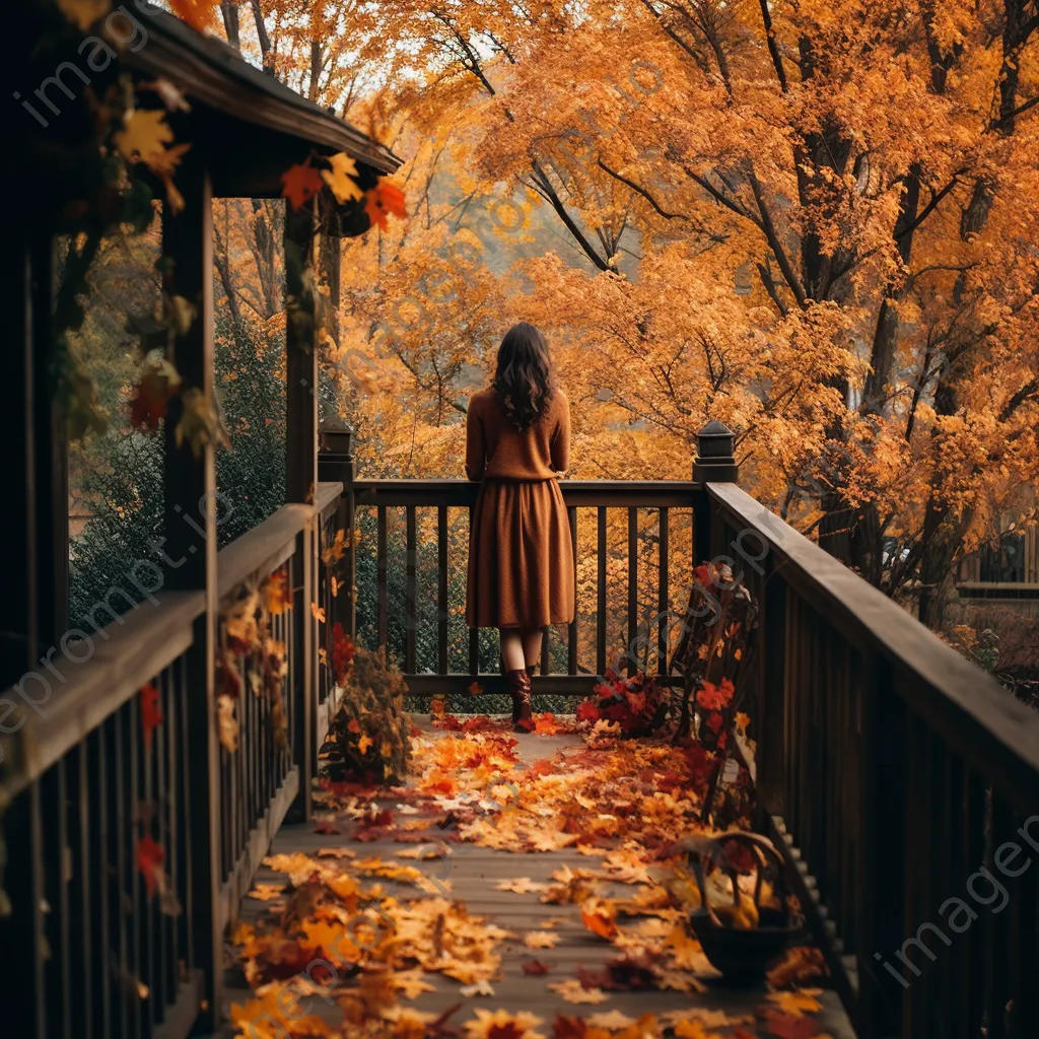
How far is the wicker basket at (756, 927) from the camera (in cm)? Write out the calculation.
Edges: (743, 830), (743, 986)
True size ≈ 38.9 cm
Size in the image = 986 − 830 = 156 px
Focal length ≈ 1360 px
Distance from the camera = focal length × true size ÷ size in the image = 1360 × 38.9 ÷ 156 = 339.1 cm
